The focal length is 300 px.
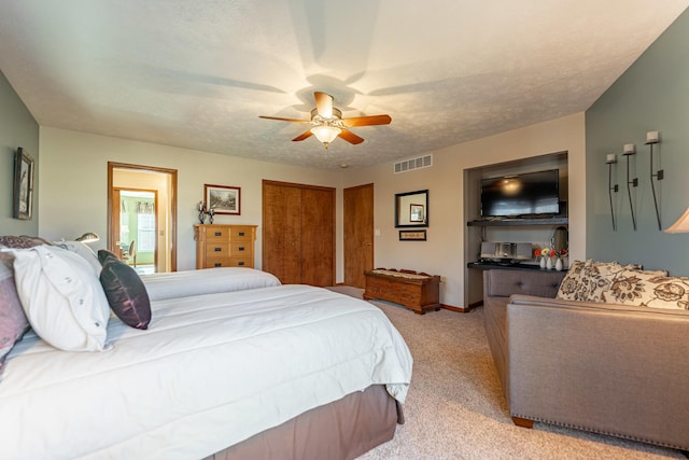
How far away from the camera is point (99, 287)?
121 cm

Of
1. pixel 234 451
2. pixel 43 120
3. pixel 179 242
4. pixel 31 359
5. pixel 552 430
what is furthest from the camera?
pixel 179 242

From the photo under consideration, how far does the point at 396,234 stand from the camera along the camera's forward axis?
5.18m

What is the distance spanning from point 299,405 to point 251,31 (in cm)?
212

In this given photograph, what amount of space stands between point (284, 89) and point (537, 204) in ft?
10.5

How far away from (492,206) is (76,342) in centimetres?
427

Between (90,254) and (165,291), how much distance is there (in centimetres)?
60

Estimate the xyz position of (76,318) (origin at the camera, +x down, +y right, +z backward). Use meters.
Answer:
(0.30, -0.91, -1.01)

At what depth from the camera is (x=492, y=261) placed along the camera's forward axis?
411cm

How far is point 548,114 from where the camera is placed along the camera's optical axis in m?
3.21

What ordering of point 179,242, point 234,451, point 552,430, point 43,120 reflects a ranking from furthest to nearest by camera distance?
point 179,242 > point 43,120 > point 552,430 > point 234,451

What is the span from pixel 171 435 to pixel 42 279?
0.69m

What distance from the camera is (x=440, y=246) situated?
14.7 feet

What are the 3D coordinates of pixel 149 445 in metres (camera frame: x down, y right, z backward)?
(0.70, -0.64, -0.96)

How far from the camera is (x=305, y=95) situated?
271cm

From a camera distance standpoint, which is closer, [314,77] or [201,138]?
[314,77]

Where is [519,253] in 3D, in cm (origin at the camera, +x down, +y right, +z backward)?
(32, 237, -401)

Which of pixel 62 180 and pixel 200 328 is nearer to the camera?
pixel 200 328

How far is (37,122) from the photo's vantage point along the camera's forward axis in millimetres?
3436

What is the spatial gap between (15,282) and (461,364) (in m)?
2.83

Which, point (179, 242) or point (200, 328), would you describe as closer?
point (200, 328)

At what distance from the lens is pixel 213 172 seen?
4754 millimetres

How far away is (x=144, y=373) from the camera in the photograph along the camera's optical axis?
3.24 ft
